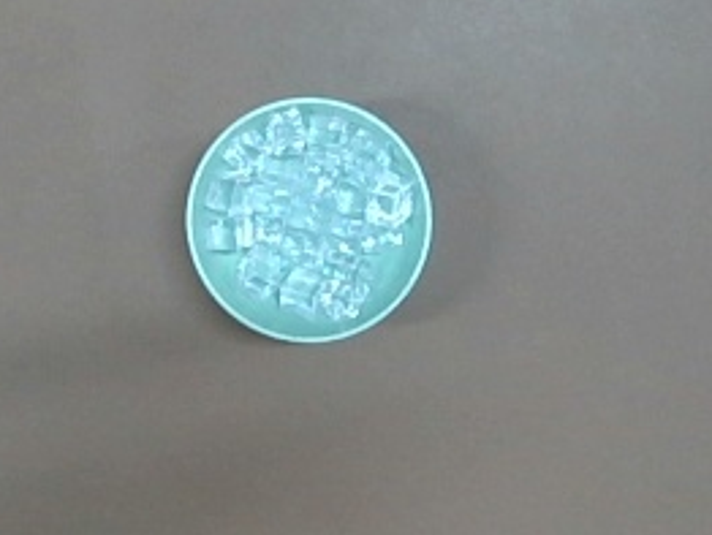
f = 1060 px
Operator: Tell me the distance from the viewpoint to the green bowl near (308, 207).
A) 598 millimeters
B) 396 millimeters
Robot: A) 598 millimeters
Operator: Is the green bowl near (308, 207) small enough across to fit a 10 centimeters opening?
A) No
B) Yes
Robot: A) No
